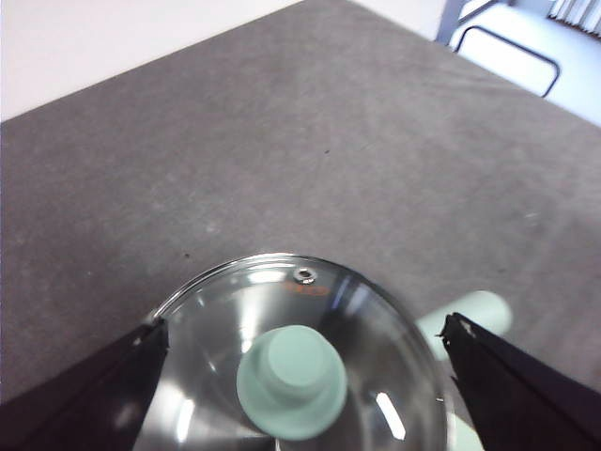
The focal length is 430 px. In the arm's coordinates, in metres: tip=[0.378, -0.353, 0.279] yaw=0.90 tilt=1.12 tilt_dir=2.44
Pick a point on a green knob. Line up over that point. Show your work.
Green knob: pixel (290, 381)
Where the gripper would land: (296, 425)
Error right in the image ~ -0.003 m
Error up in the image ~ 0.010 m
Image right, in the arm's axes = (cos(yaw), sin(yaw)) = (cos(0.90), sin(0.90)) = (0.622, 0.783)
Image up, in the arm's axes = (-sin(yaw), cos(yaw)) = (-0.783, 0.622)
Move = error right * image right + error up * image up = -0.003 * (0.622, 0.783) + 0.010 * (-0.783, 0.622) = (-0.010, 0.004) m
Goal = tip + move = (0.378, -0.353) + (-0.010, 0.004) = (0.368, -0.349) m
Length of the move = sqrt((-0.010)**2 + 0.004**2) = 0.011 m
Already lined up (within 0.02 m)? 0.011 < 0.02, so yes
